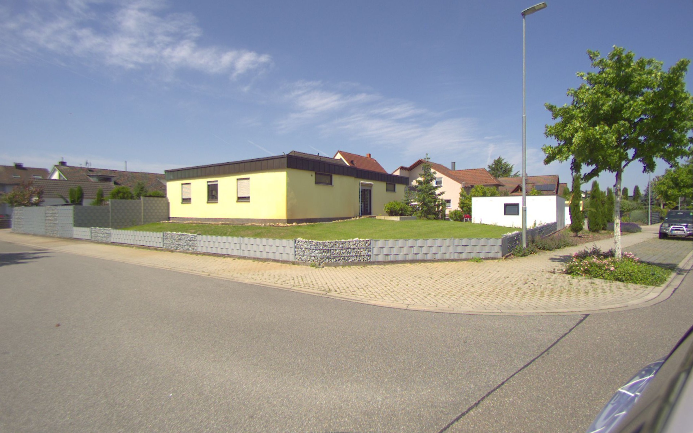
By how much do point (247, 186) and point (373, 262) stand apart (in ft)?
41.0

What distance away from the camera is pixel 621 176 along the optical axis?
924cm

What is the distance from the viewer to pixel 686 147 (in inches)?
319

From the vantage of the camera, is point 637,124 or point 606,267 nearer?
point 606,267

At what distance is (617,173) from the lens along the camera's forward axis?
30.8ft

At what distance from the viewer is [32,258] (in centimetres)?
1319

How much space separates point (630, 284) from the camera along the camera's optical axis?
24.6 ft

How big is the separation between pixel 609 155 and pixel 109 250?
716 inches

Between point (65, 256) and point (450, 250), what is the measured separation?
566 inches

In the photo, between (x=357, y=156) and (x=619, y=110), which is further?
(x=357, y=156)

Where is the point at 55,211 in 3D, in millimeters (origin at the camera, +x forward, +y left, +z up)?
(22589, 18030, 45)

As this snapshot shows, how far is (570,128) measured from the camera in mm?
8967

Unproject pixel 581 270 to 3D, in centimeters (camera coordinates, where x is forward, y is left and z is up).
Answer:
(873, -584, -137)

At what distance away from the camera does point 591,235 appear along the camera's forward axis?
20.3 m

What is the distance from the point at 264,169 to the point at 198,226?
16.2ft

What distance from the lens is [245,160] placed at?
2035 centimetres

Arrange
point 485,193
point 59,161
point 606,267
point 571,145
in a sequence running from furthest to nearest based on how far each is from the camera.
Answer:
point 59,161
point 485,193
point 571,145
point 606,267

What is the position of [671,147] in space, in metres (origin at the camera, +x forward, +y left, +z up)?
(8.19, -7.52, 1.43)

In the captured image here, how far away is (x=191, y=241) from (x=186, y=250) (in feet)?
1.37

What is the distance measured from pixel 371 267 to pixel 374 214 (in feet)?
49.3

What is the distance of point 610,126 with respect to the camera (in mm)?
8134

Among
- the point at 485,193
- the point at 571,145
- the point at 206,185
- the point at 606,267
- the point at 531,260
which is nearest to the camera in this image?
the point at 606,267

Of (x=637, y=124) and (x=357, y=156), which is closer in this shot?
(x=637, y=124)
